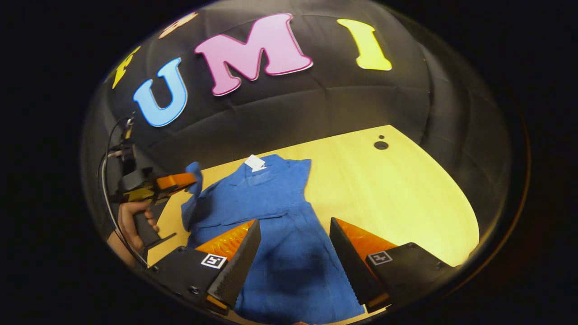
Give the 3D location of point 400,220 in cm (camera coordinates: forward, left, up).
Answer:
(21.3, -22.8, -12.8)

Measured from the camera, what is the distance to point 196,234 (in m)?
0.331

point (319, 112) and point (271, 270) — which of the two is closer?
point (271, 270)

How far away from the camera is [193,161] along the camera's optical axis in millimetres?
676

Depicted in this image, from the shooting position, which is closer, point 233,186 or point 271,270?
point 271,270

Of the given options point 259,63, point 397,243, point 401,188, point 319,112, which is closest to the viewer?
point 397,243

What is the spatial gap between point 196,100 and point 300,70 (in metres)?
0.443

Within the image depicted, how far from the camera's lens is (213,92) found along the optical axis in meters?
0.446

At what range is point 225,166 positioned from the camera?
65.5cm

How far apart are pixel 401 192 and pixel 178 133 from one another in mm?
916

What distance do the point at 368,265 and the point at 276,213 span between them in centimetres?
29.5

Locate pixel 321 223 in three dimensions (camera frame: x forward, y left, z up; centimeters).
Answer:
(28.4, -6.8, -13.9)

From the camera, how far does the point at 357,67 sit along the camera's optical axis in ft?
1.253

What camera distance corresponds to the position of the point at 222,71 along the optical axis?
392mm

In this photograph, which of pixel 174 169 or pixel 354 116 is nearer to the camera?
pixel 354 116

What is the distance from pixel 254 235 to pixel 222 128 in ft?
1.868

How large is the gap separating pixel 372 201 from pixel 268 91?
51.7 cm

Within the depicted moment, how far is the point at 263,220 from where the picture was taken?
33.0 cm

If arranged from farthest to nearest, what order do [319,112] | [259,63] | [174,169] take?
[174,169], [319,112], [259,63]

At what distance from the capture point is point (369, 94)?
0.454 meters

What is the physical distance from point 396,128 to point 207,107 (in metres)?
0.866

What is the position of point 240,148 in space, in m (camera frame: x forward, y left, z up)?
(0.633, 0.229, 0.090)

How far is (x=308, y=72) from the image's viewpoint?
0.411 m
